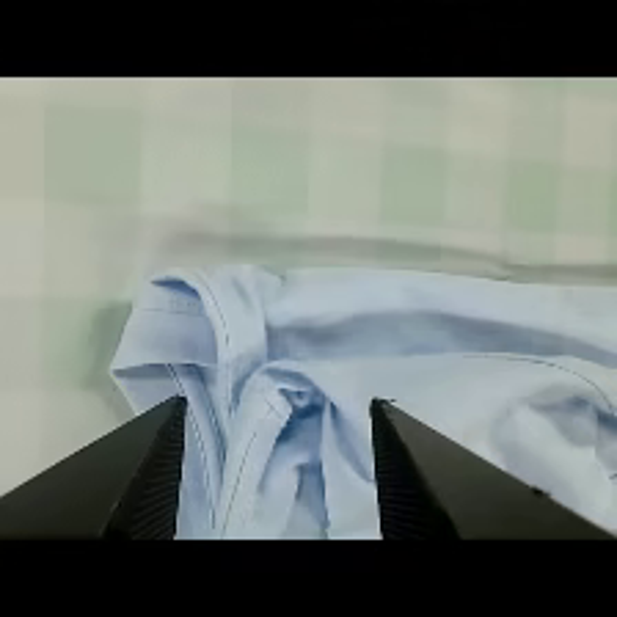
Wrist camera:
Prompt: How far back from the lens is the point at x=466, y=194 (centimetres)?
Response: 34.5

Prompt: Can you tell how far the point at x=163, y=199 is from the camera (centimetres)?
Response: 28.4

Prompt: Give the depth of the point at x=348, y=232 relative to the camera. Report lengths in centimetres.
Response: 32.0

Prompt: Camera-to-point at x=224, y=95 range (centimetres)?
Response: 29.0

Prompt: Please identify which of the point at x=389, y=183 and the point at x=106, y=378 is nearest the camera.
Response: point at x=106, y=378

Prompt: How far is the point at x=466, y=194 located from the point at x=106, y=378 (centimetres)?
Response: 20.3

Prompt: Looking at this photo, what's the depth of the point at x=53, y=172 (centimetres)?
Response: 26.5

